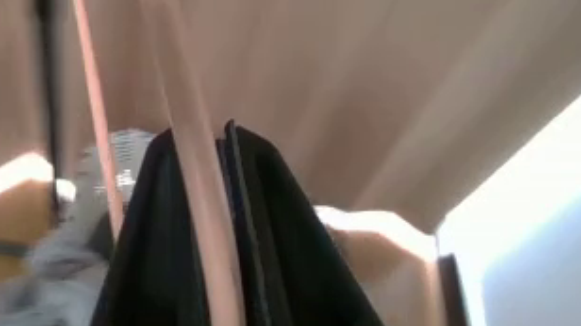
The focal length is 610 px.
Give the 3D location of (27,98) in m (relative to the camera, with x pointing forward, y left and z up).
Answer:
(1.028, 0.471, 0.117)

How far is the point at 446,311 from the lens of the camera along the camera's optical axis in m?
1.26

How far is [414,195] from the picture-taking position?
132.1 centimetres

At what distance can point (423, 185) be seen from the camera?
50.98 inches

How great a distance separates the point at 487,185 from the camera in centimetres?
118.1

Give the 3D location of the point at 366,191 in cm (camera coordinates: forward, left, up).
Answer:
(137.6, -15.6, -6.1)

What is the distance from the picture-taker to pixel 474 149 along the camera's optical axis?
116.3 centimetres

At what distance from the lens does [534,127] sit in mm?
1065

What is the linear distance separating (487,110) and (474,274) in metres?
0.30

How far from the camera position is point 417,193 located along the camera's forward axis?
131.5 cm

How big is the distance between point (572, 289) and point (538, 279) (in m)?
0.07

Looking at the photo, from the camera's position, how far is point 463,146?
1.18 metres

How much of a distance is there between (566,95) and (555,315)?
0.33 m

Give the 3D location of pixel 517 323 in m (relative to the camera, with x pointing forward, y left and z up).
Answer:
(1.074, -0.360, -0.261)

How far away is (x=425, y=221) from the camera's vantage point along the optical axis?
1.34 meters

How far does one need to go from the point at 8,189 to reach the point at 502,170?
91.2 centimetres
